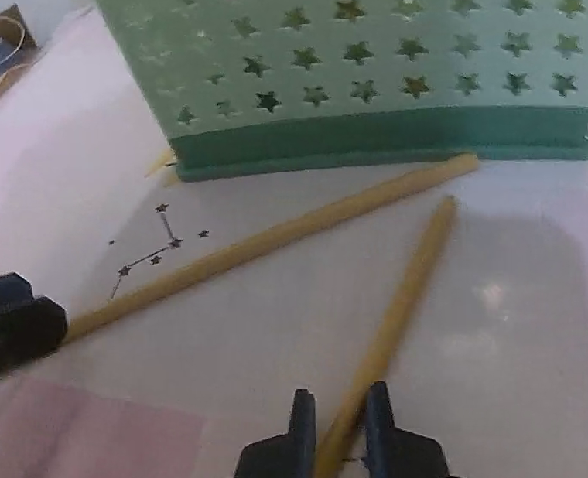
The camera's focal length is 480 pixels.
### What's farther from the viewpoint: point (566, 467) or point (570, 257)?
Point (570, 257).

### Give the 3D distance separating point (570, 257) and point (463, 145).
Roughly 6.1 cm.

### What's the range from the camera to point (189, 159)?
Roughly 20.7 cm.

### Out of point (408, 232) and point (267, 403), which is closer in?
Point (267, 403).

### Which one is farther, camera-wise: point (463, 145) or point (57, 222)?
Point (57, 222).

